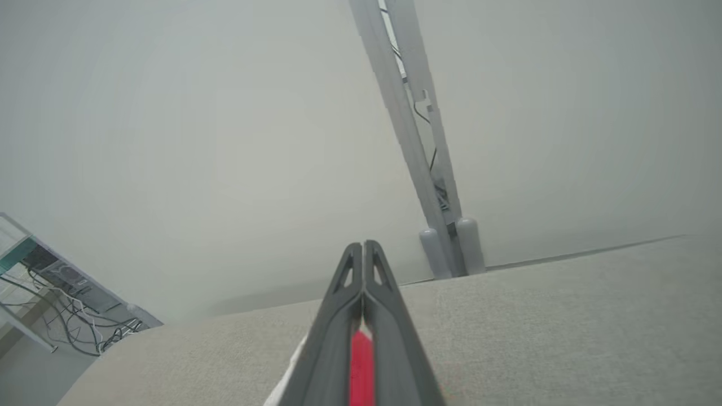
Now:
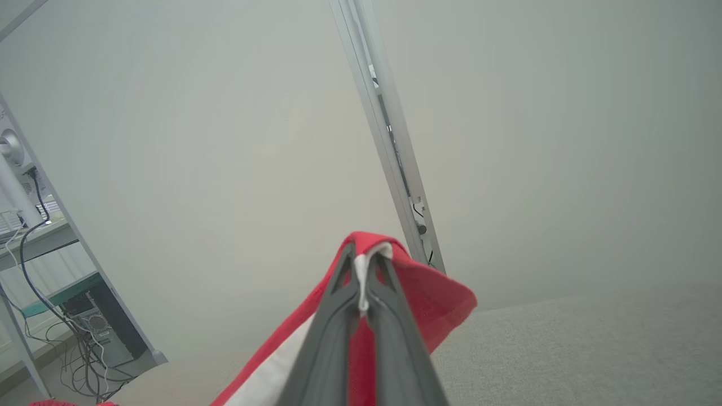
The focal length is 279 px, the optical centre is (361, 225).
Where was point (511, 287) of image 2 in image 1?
[544, 213]
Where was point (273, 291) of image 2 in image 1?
[240, 238]
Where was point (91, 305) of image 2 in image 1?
[55, 257]
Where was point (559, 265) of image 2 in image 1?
[614, 183]
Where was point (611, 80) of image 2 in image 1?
out of view
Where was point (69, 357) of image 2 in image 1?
[61, 303]
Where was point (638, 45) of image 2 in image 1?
out of view
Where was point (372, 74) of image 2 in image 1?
out of view
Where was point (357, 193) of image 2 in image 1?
[330, 94]
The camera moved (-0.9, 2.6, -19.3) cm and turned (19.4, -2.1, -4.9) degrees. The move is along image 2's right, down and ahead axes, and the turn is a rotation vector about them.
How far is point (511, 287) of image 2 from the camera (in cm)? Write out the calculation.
Match in image 1: (544, 213)
Lens distortion: small
Without the rotation = (544, 213) rotated by (-19.4, 2.1, 4.9) degrees = (566, 329)
Disparity in x = 566 − 511 = 55 px
Pixels from centre = 566 − 361 = 205 px
Depth = (focal length × move right − pixels from centre × move ahead) / disparity = (279 × (-0.9) − 205 × (-19.3)) / 55 = (-251.1 − (-3956.5)) / 55 = 3705.4 / 55 = 67.4 cm
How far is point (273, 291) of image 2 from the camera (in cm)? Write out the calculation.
Match in image 1: (240, 238)
Lens distortion: small
Without the rotation = (240, 238) rotated by (-19.4, 2.1, 4.9) degrees = (239, 326)
Disparity in y = 326 − 291 = 35 px
Pixels from centre = 326 − 225 = 101 px
Depth = (focal length × move down − pixels from centre × move ahead) / disparity = (279 × 2.6 − 101 × (-19.3)) / 35 = (725.4 − (-1949.3)) / 35 = 2674.7 / 35 = 76.4 cm
